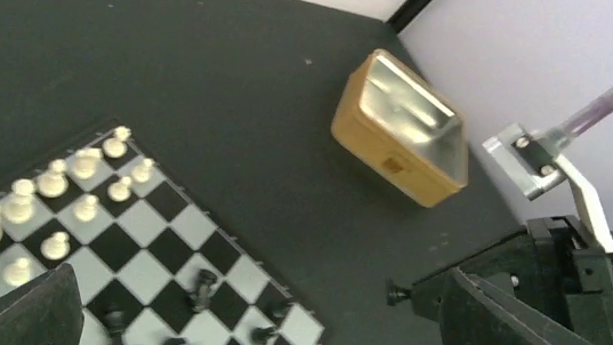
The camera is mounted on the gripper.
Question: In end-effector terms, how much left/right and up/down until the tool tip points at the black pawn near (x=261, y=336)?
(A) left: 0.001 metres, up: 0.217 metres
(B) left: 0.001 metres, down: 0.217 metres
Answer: B

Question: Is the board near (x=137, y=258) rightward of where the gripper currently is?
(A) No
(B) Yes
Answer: A

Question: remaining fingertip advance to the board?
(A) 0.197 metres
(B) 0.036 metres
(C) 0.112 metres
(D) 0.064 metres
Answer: A

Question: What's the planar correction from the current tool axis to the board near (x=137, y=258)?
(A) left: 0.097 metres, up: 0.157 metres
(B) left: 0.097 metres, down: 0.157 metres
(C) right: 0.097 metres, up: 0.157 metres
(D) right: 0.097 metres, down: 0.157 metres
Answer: B

